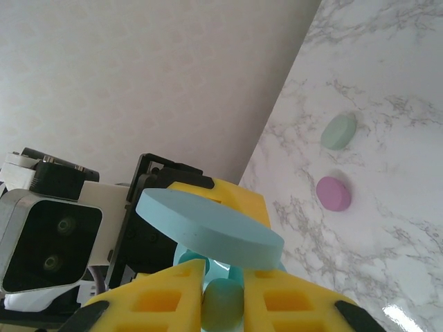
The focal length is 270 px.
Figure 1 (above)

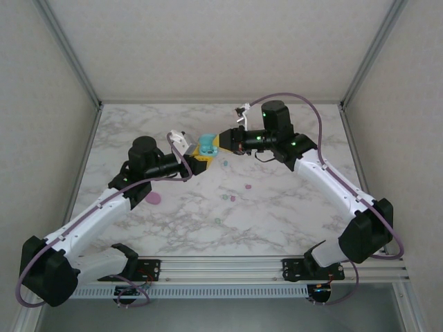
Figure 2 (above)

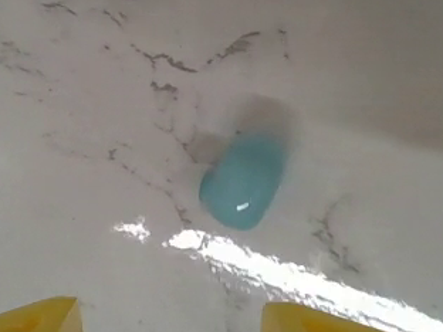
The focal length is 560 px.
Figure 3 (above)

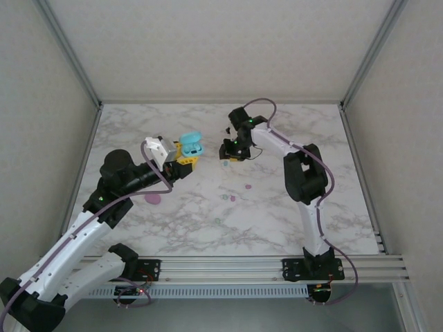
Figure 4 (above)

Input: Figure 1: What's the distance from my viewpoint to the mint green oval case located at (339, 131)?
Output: 43.4 cm
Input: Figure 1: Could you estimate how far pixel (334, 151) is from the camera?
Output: 46.7 cm
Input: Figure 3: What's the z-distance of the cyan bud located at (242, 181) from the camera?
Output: 12.0 cm
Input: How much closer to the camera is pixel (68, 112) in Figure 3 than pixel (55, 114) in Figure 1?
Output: 42.1 cm
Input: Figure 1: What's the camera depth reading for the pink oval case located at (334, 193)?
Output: 41.4 cm
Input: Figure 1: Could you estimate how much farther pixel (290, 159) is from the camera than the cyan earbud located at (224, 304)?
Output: 48.4 cm
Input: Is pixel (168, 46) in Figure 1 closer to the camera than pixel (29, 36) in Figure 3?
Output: no
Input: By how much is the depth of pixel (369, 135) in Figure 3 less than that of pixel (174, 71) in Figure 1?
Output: 49.7 cm
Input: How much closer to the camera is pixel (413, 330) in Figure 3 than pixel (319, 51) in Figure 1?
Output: 42.9 cm
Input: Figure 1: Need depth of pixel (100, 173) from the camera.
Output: 64.8 cm
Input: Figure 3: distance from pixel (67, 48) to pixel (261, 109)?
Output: 5.2 cm
